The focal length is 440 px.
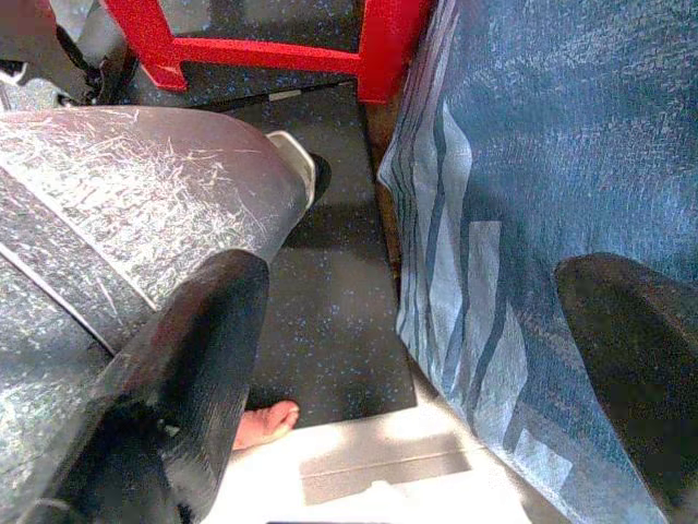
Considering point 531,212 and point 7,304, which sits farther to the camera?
point 531,212

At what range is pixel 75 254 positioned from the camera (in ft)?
0.278

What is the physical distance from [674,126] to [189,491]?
6.09 inches

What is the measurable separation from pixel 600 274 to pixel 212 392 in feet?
0.245

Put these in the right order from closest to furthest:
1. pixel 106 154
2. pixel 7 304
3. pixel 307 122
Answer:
1. pixel 7 304
2. pixel 106 154
3. pixel 307 122

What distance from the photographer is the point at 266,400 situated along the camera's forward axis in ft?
2.104

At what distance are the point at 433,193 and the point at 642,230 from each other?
179 mm

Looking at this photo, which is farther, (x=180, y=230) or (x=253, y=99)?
(x=253, y=99)

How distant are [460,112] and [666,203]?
0.142 meters

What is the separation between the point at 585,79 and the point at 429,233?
18.3 cm

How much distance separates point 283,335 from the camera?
24.82 inches

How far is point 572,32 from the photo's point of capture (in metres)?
0.168

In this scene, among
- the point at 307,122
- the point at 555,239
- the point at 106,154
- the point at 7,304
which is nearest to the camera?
the point at 7,304

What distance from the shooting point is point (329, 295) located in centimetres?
62.0

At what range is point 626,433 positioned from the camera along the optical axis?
0.079 metres

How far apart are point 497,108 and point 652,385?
178mm

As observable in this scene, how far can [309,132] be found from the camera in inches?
23.14

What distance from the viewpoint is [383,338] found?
624 millimetres

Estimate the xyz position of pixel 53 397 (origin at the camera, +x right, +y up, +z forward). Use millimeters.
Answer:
(-50, -24, 74)

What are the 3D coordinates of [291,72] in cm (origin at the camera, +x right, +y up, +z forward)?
(-7.9, 24.7, 58.6)

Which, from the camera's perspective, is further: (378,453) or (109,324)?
(378,453)

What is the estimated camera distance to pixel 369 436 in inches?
24.76

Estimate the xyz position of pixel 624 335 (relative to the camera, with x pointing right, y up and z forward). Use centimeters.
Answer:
(4.8, -1.4, 7.7)
